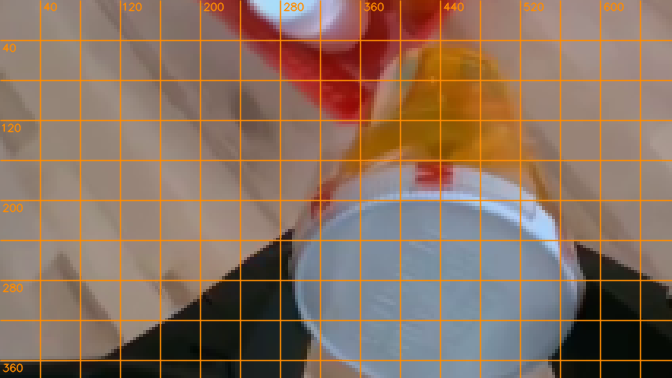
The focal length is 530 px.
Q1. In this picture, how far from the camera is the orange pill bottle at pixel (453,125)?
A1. 8.8 centimetres.

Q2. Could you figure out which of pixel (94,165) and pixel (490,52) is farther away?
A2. Pixel (94,165).

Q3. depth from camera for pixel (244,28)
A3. 24.2 centimetres.

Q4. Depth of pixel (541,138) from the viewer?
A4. 26.1 centimetres.

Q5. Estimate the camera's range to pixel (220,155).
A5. 31.6 centimetres.

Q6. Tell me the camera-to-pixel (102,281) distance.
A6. 34.8 centimetres.

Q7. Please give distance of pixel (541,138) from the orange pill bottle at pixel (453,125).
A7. 19.3 centimetres.

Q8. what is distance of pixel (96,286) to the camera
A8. 34.9 centimetres.

